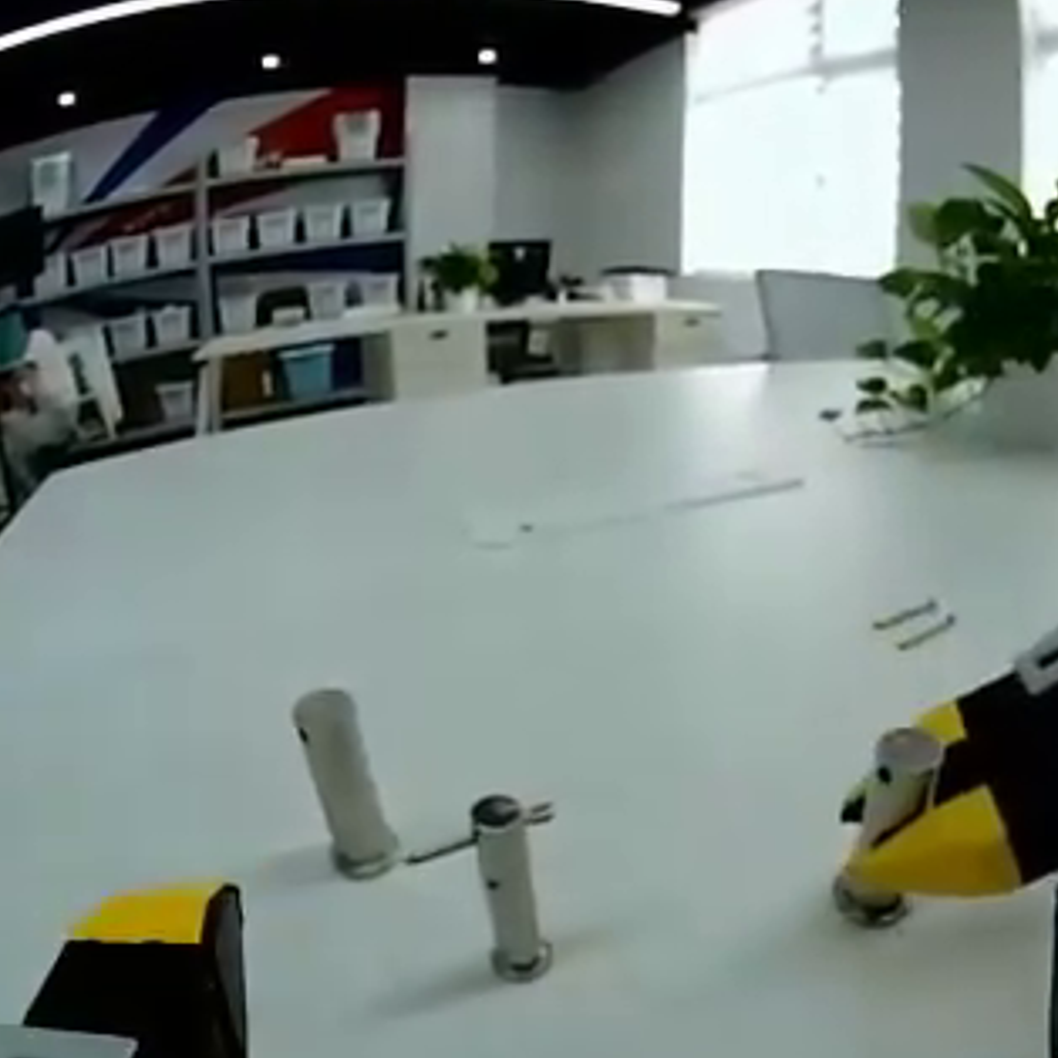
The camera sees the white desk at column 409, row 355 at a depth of 2647 millimetres.
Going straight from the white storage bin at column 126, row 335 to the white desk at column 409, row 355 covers 2914 millimetres.
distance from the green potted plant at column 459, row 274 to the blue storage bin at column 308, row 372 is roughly 1796 millimetres
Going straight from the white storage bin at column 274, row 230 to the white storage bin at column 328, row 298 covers 645 millimetres.
